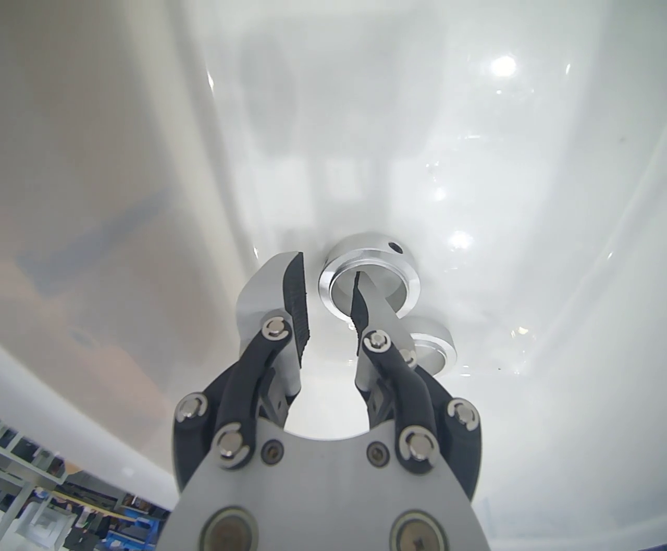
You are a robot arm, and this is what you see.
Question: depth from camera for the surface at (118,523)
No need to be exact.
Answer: 3.0m

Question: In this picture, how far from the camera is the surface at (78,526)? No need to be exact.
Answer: 2.3m

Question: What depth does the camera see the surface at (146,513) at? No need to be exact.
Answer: 2.6m

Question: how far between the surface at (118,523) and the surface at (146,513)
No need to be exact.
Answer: 1.0m

